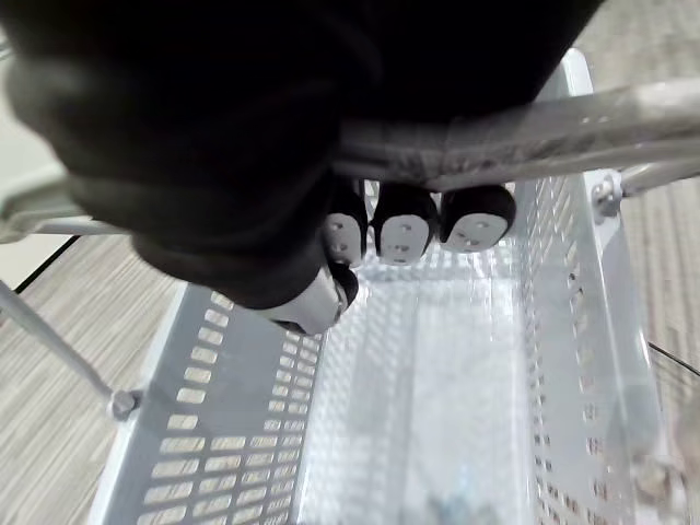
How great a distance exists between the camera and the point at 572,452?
0.527 ft

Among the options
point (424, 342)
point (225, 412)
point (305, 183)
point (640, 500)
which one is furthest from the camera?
point (424, 342)

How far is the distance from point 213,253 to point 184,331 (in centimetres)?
17.9

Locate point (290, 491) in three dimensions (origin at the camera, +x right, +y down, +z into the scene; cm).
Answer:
(-4.7, 20.2, 30.8)

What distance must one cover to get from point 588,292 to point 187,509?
0.824 feet

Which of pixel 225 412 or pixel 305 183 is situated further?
pixel 225 412

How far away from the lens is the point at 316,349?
0.36 meters

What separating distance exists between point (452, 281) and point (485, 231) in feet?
0.93

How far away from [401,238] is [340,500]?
0.30 metres

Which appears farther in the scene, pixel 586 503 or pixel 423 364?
pixel 423 364

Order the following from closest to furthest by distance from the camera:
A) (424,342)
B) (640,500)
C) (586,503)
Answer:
1. (640,500)
2. (586,503)
3. (424,342)

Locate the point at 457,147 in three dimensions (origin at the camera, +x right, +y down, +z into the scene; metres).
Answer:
(0.023, -0.025, 0.065)

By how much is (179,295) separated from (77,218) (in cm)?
12.0

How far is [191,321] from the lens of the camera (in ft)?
0.72

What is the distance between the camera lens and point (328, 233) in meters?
0.09

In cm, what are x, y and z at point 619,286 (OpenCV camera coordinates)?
(10.3, 0.4, 12.2)

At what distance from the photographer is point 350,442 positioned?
0.32 m

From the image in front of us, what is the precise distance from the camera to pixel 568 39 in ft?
0.17

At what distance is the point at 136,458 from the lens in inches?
7.30

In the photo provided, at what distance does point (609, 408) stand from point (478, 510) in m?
0.21

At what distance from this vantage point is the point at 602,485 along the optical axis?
12.2 centimetres

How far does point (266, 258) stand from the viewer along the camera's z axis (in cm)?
6.5

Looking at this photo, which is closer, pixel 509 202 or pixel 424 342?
pixel 509 202
